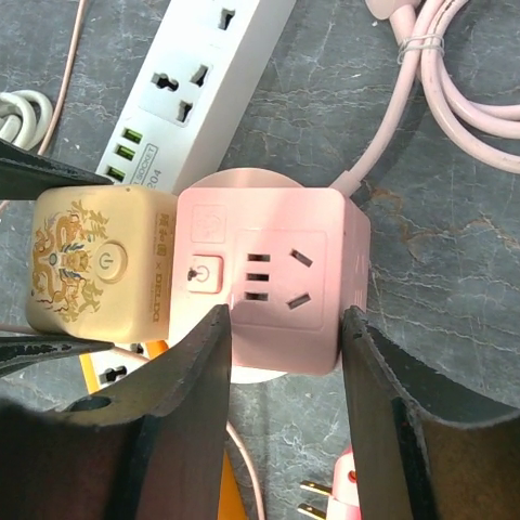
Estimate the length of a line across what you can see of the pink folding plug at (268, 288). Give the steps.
Real size ≈ 5.7 cm
Edges: (264, 369), (275, 187)
Size in the image = √((275 - 264)² + (369 - 187)²) = 182 px
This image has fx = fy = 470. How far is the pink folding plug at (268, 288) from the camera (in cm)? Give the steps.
Depth = focal length · real size / size in the image = 470 · 5.7 / 182 = 14.7 cm
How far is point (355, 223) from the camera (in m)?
0.160
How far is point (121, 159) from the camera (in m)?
0.242
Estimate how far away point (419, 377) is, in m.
0.088
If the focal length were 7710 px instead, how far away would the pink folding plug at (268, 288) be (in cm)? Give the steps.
Depth = focal length · real size / size in the image = 7710 · 5.7 / 182 = 241.5 cm
